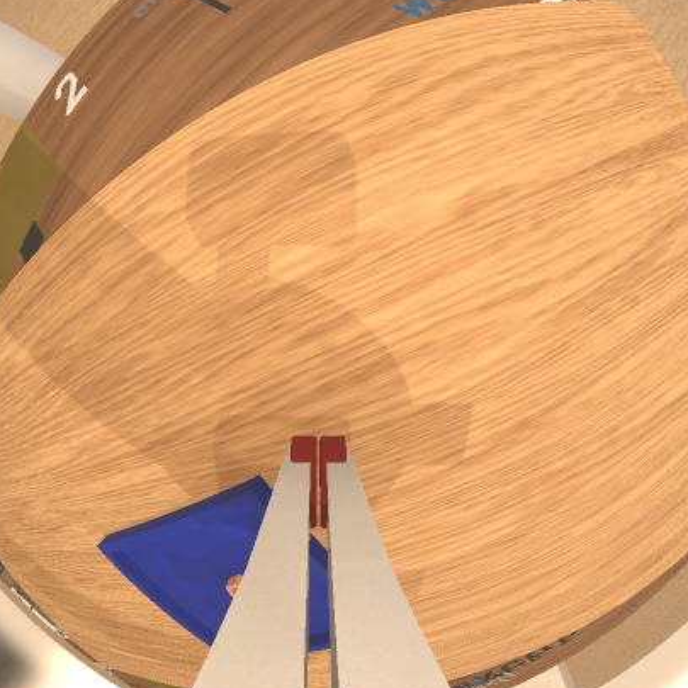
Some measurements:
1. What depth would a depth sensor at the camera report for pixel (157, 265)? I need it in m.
0.106
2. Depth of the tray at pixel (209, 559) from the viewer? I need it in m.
0.132
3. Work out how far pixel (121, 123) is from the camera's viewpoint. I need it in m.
0.095
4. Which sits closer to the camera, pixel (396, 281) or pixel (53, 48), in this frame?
pixel (396, 281)
